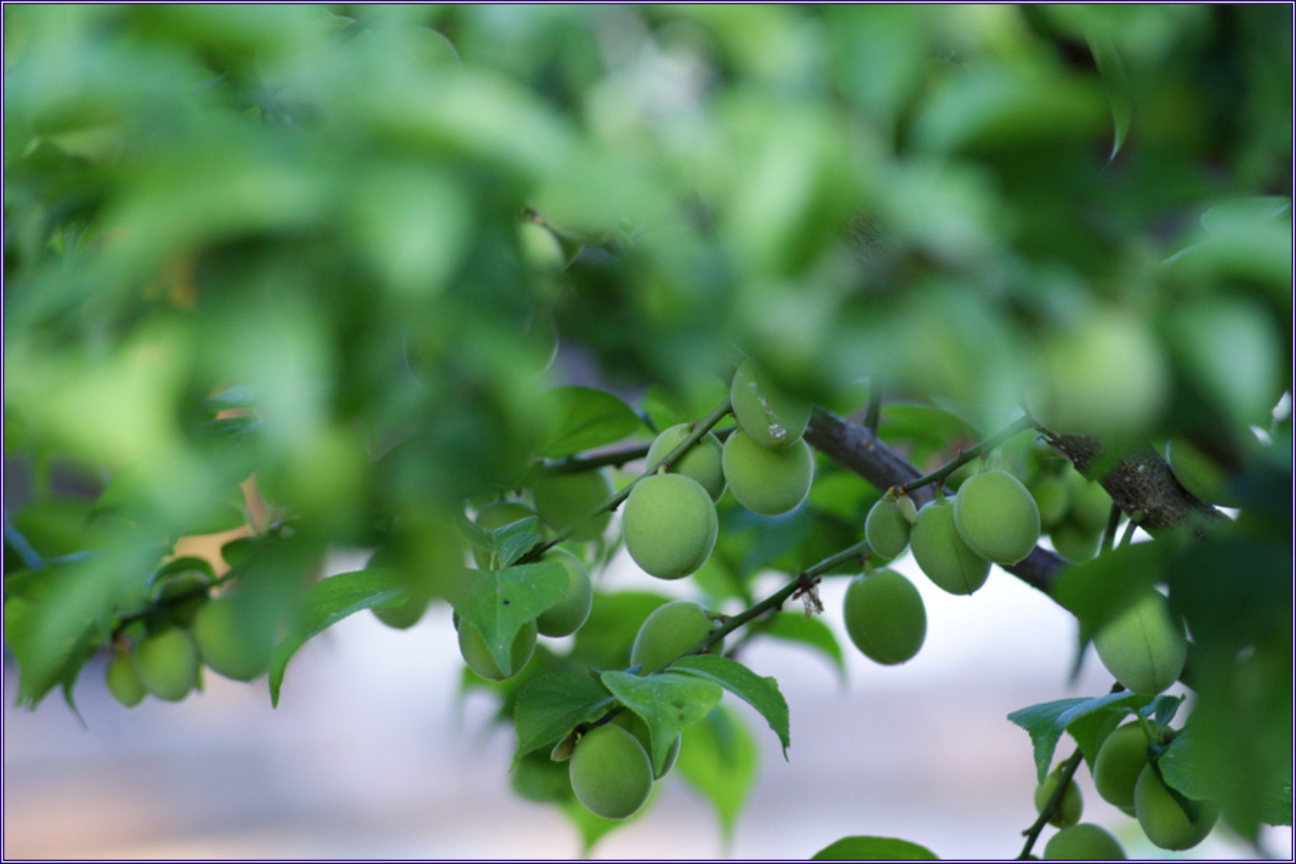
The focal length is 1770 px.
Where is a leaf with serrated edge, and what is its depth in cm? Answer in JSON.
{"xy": [334, 611], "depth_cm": 46.4}
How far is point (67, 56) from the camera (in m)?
0.31
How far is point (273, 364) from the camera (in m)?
0.29
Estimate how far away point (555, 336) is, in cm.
32.2
